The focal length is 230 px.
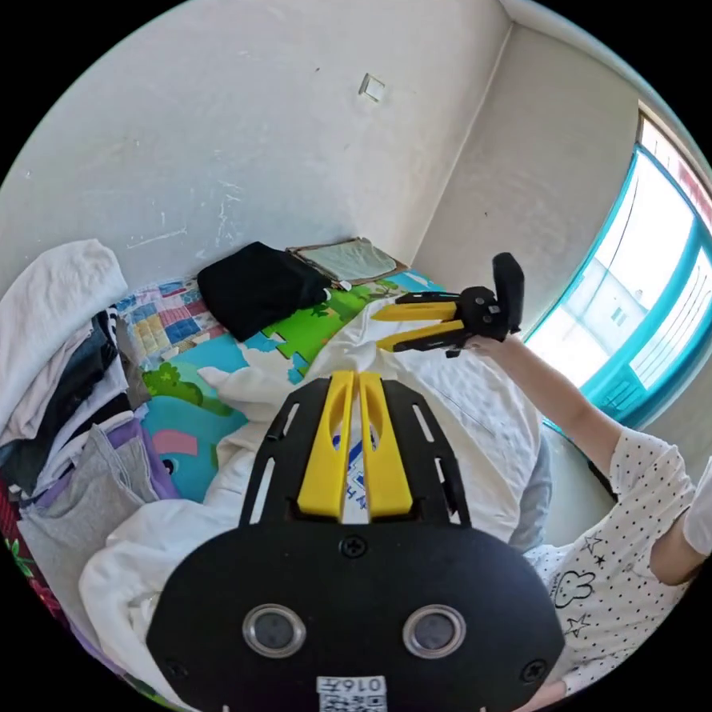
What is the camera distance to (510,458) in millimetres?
388

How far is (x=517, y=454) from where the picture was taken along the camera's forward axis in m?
0.40

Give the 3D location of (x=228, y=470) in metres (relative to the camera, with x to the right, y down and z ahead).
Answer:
(-0.163, 0.142, 0.236)

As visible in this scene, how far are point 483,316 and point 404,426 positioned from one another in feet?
0.77

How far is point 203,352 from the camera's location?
1.347 ft

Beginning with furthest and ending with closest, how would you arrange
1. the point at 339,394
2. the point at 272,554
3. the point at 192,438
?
the point at 192,438 > the point at 339,394 > the point at 272,554

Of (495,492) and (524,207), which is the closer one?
(495,492)

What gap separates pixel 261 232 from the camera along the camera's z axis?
0.67 m

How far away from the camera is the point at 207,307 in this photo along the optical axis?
0.51 metres

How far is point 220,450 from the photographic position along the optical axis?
0.944 ft

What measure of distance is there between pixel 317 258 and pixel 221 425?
68.0cm

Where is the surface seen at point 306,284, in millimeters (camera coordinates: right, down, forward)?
(-118, -173, 523)

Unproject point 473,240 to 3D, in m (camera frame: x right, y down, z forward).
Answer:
(0.869, -0.871, 1.430)

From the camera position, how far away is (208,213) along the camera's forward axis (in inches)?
19.10

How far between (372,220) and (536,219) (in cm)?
114.7

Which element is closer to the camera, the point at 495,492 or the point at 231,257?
the point at 495,492

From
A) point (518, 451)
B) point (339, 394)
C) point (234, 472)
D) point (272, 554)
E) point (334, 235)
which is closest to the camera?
point (272, 554)

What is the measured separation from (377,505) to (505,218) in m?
1.85

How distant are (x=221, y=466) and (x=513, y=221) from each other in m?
1.92

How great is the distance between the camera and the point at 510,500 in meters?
0.31

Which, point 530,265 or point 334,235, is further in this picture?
point 530,265

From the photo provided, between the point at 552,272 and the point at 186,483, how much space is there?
200.6 cm

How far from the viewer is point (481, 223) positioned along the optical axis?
4.376ft
